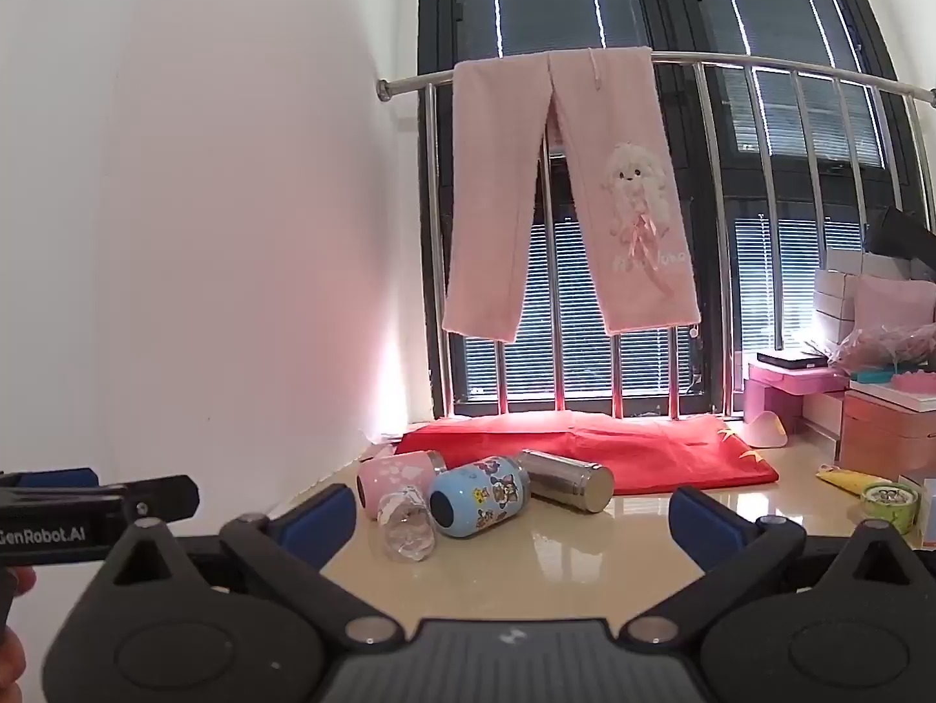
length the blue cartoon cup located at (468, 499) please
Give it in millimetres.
around 125 millimetres
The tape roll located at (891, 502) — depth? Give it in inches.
around 16.4 inches
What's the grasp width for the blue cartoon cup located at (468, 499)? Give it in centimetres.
around 7.8 centimetres
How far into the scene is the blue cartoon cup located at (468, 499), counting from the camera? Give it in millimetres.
around 538 millimetres
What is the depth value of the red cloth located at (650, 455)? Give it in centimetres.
around 78.6 centimetres
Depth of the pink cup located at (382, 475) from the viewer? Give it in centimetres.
around 60.6 centimetres
